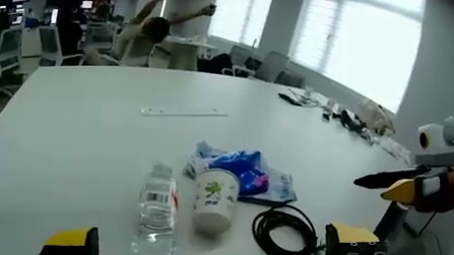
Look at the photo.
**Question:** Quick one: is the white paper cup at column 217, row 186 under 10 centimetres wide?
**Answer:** Yep.

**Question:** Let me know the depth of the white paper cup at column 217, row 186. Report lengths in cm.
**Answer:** 30.7

